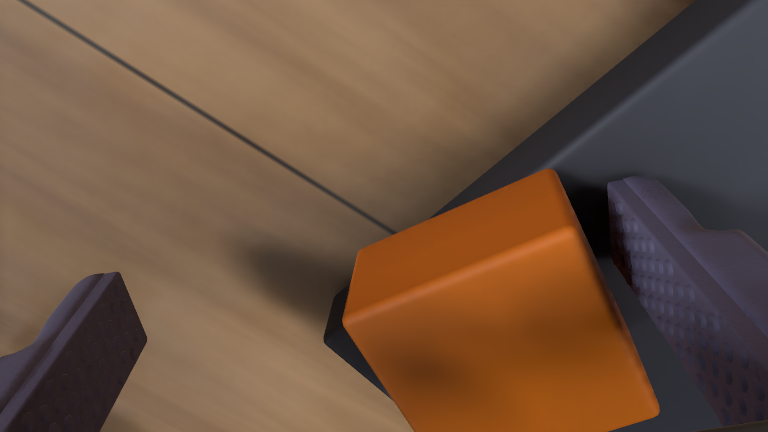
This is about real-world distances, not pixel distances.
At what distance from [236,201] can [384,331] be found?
68 millimetres

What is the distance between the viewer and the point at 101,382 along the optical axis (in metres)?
0.13

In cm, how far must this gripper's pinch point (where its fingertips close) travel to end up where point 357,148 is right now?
3.4

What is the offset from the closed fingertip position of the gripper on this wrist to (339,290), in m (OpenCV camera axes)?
(-0.009, 0.010, 0.039)

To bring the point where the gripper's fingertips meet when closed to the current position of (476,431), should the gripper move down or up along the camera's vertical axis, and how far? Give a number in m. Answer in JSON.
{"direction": "down", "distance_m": 0.035}

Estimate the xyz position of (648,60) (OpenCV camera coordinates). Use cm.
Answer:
(5.7, -3.4, 14.3)

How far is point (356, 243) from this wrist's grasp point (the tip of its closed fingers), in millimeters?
31

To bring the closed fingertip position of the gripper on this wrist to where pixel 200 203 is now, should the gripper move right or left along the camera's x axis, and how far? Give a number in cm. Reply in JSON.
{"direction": "left", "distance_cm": 4.6}

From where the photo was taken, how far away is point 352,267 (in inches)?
7.36

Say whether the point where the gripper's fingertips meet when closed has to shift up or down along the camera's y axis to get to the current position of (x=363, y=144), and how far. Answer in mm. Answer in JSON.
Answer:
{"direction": "up", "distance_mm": 30}

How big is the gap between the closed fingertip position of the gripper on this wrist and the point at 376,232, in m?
0.03

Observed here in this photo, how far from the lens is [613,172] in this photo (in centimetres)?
14.5

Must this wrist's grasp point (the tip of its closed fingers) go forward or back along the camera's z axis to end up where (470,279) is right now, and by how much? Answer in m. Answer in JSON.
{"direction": "back", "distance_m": 0.027}

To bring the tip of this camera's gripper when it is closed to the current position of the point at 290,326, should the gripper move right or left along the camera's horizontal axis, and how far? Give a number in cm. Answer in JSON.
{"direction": "left", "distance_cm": 2.4}

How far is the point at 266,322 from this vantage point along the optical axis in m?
0.20

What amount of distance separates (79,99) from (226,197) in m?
0.04

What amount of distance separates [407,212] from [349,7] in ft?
0.18

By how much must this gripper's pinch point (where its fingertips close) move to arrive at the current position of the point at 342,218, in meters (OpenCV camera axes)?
(-0.007, -0.010, 0.028)

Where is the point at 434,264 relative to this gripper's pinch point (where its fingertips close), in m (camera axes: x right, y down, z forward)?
(0.014, -0.001, -0.020)

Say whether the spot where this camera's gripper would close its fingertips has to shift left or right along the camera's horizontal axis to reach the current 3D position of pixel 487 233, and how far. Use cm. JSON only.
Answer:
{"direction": "right", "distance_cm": 2.5}
